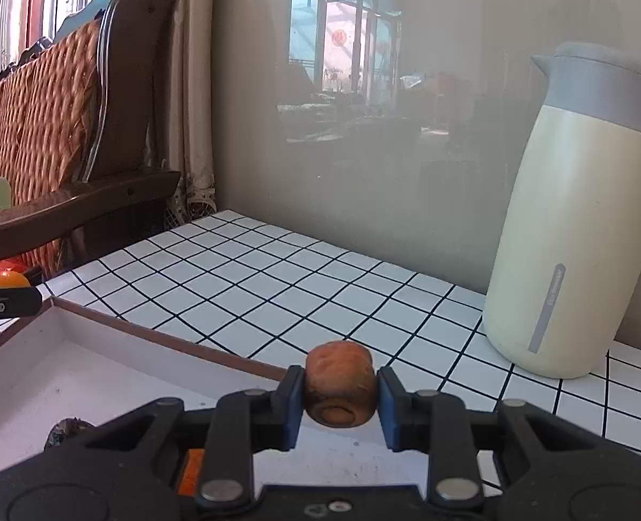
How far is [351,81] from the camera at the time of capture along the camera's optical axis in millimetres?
472

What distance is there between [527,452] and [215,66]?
0.69 meters

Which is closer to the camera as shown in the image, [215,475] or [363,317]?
[215,475]

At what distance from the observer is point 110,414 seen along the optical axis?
242mm

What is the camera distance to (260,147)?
0.60 metres

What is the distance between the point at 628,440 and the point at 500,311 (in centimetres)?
16.2

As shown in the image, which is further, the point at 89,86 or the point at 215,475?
the point at 89,86

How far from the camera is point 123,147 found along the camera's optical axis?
0.56 metres

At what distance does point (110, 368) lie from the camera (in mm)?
283

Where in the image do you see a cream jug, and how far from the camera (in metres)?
[574, 239], 0.248 metres

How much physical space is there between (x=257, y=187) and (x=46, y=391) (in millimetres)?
449

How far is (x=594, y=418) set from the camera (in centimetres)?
24.5

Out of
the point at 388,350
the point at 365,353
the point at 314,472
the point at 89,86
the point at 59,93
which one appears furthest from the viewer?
the point at 59,93

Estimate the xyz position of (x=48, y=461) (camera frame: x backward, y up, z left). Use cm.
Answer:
(-5.4, -3.5, 5.1)

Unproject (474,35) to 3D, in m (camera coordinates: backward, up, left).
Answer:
(-0.363, 0.247, -0.163)

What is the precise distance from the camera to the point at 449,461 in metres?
0.06

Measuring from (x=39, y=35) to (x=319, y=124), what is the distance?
71.03 inches

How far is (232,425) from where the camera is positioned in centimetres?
7.9
